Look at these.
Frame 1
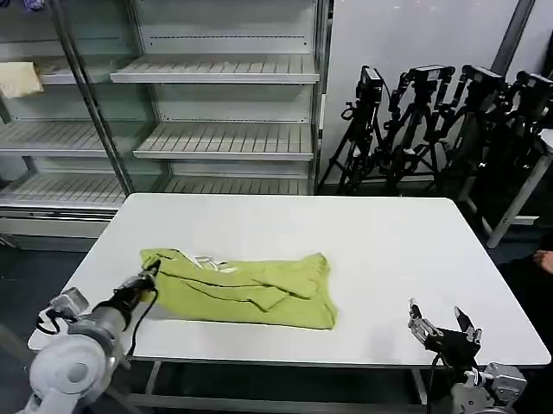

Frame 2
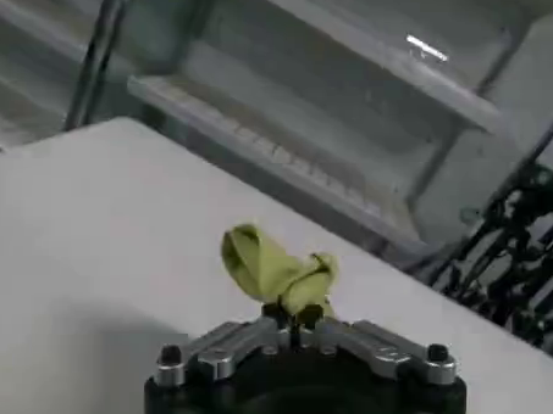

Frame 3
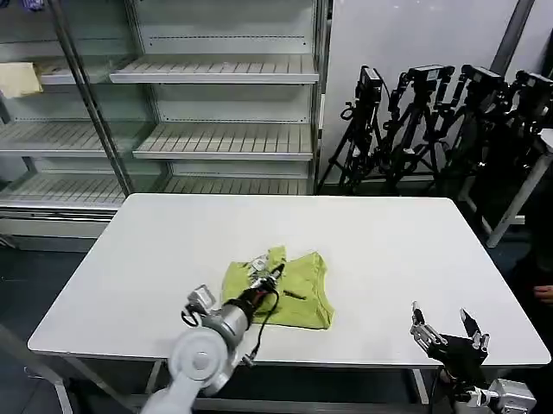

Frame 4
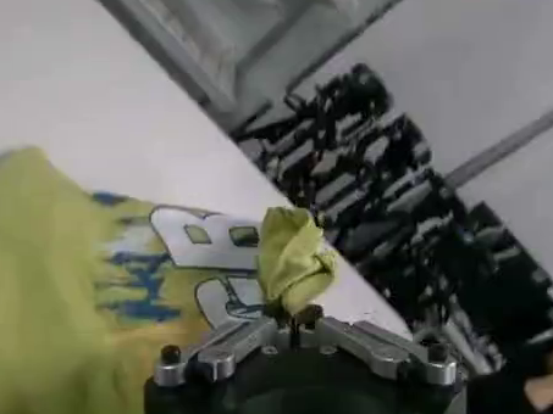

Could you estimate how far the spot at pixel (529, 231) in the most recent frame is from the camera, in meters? The spot at pixel (529, 231) in the most recent frame has a depth from the camera of 2.19 m.
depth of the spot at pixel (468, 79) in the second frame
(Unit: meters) The spot at pixel (468, 79) in the second frame lies at roughly 1.35 m from the camera.
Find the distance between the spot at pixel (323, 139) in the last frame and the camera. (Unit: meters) Relative to the camera, the spot at pixel (323, 139) in the last frame sits at a depth of 1.14 m.
